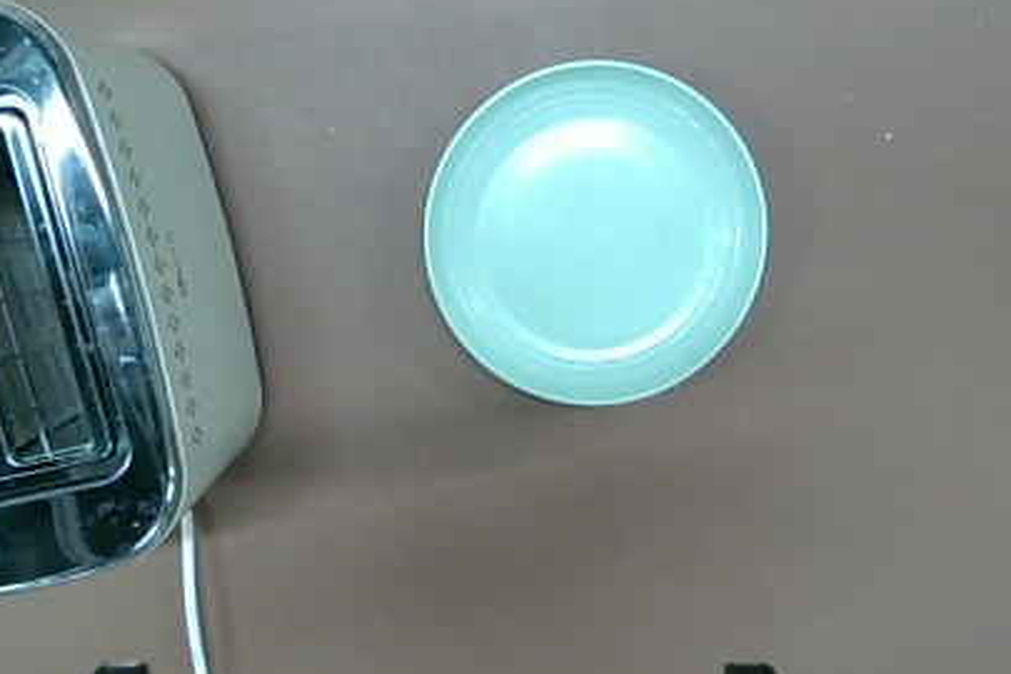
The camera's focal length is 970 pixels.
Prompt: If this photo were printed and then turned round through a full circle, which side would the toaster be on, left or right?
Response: Left

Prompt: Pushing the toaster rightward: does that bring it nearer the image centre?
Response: Yes

